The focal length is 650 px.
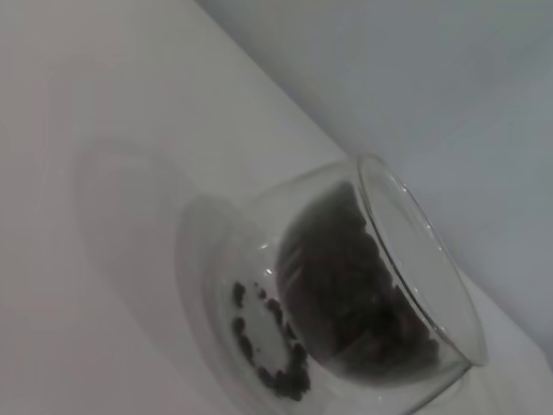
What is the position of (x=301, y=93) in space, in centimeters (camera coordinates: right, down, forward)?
(1.9, -8.8, 50.6)

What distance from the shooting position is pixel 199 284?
0.244 metres

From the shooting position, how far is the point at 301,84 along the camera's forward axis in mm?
500

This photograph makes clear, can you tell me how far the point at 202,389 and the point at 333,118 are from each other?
1.149 feet

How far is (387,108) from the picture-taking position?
53.2cm

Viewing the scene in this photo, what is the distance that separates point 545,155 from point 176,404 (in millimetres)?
504

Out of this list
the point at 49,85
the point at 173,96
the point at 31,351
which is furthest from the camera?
the point at 173,96

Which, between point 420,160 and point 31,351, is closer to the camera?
point 31,351

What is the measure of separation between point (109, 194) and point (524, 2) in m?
0.372

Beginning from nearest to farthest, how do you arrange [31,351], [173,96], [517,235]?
[31,351] < [173,96] < [517,235]

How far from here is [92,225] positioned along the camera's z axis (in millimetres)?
210

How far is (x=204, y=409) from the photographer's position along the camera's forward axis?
0.210 m

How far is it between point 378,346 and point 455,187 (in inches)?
17.21

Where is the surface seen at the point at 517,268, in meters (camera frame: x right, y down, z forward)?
(0.274, 0.070, 0.743)

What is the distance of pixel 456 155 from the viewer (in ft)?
1.924

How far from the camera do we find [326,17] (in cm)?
45.9

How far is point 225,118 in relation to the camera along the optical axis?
35.2 centimetres

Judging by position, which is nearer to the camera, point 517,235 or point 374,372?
point 374,372

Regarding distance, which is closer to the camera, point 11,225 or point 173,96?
point 11,225

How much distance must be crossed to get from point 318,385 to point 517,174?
42.2cm

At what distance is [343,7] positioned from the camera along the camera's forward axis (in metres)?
0.455

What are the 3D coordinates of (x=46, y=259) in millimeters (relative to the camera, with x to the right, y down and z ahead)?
(-64, 14, 186)

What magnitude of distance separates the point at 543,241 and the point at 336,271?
568 millimetres
